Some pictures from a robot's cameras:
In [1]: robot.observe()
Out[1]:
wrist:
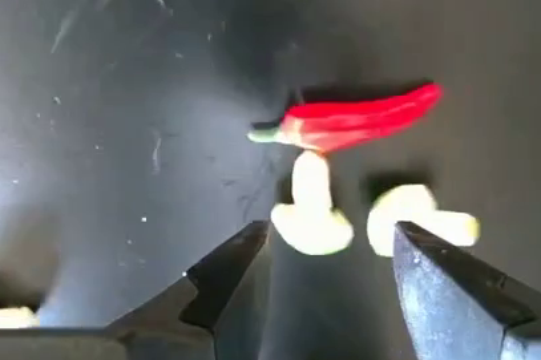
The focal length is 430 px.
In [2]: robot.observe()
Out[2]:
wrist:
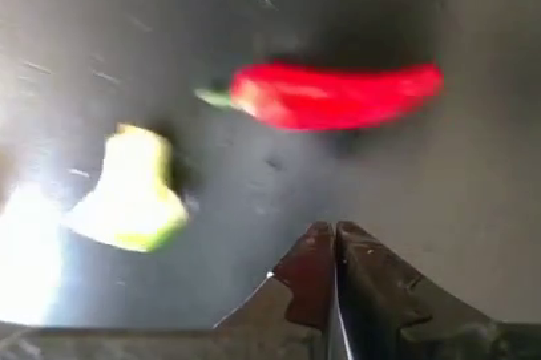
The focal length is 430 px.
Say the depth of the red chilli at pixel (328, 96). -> 10.2cm
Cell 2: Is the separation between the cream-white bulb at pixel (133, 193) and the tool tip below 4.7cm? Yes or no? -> no
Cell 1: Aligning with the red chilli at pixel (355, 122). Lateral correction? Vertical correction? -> right: 0.8cm, up: 2.3cm
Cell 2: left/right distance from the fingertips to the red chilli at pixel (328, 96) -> left: 0.3cm
